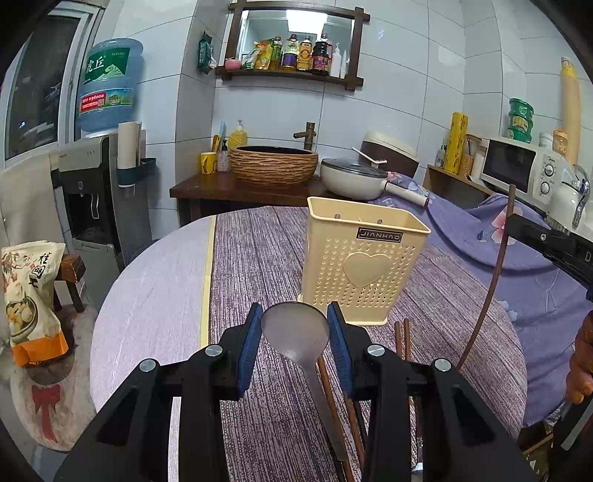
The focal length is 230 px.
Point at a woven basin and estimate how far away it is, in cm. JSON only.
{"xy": [273, 163], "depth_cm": 78.4}
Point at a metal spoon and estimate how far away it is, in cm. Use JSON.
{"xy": [297, 330], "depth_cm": 11.5}
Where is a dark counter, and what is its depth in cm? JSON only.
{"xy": [222, 189], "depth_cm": 81.3}
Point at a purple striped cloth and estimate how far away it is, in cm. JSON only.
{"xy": [259, 267], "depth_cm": 40.1}
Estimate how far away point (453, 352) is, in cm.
25.3
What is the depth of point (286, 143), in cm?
113.9
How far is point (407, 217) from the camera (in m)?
0.28
